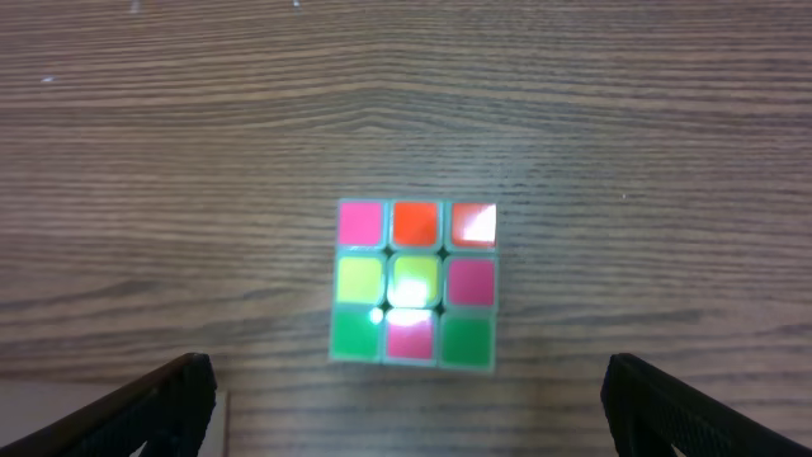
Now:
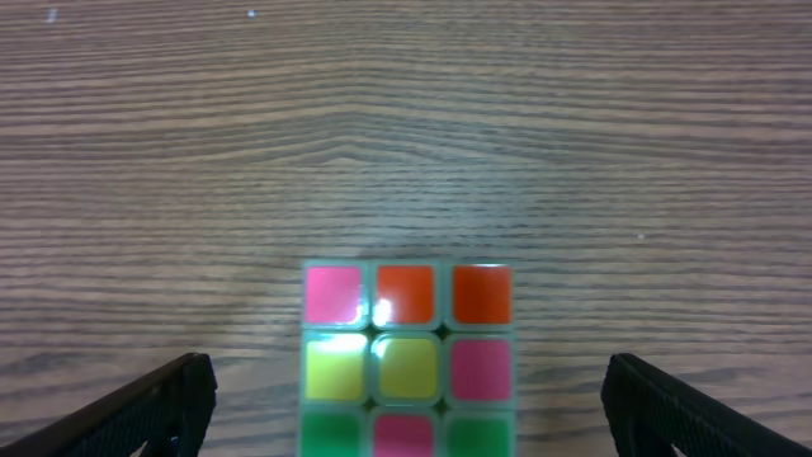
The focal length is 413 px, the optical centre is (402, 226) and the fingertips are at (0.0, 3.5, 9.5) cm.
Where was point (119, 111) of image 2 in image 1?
[188, 86]
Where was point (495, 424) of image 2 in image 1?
[480, 323]
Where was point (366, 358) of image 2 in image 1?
[383, 272]
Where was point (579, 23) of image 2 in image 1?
[578, 9]
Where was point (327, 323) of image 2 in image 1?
[355, 245]
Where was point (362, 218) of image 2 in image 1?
[385, 177]
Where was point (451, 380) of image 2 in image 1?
[447, 289]
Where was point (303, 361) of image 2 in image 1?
[336, 273]
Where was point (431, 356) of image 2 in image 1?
[433, 271]
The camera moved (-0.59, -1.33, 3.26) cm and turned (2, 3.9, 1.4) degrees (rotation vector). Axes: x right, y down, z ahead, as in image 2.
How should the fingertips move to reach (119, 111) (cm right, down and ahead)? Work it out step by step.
Match in image 1: (188, 86)
Lens distortion: small
Without the rotation = (188, 86) rotated by (-2, -3.9, -1.4) degrees = (150, 103)
Shift in x = 150 − 119 = 31 px
Pixels from centre = 150 − 402 = -252 px
Depth = (focal length × move right − pixels from centre × move ahead) / shift = (413 × (-0.59) − (-252) × 3.26) / 31 = (-243.67 − (-821.52)) / 31 = 577.85 / 31 = 18.6 cm
Right of the camera ≈ -12.9 cm
Down from the camera ≈ -5.3 cm
From the fingertips = (right, down, depth) − fingertips = (-12.9, -5.3, 18.6) − (0.0, 3.5, 9.5) = (-12.9, -8.8, 9.1) cm
If I closed now, would that point be between the fingertips? no
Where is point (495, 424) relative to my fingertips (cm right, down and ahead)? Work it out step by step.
Match in image 1: (480, 323)
Lens distortion: small
Without the rotation = (480, 323) rotated by (-2, -3.9, -1.4) degrees = (454, 336)
Shift in y = 336 − 424 = -88 px
Pixels from centre = 336 − 226 = 110 px
Depth = (focal length × move down − pixels from centre × move ahead) / shift = (413 × (-1.33) − 110 × 3.26) / (-88) = (-549.29 − 358.6) / (-88) = -907.89 / (-88) = 10.3 cm
Right of the camera = (x − centre x) × depth / focal length = (495 − 402) × 10.3 / 413 = 2.3 cm
Down from the camera = (y − centre y) × depth / focal length = (424 − 226) × 10.3 / 413 = 4.9 cm
From the fingertips = (right, down, depth) − fingertips = (2.3, 4.9, 10.3) − (0.0, 3.5, 9.5) = (2.3, 1.4, 0.8) cm
If I closed now, would that point be between the fingertips? maybe
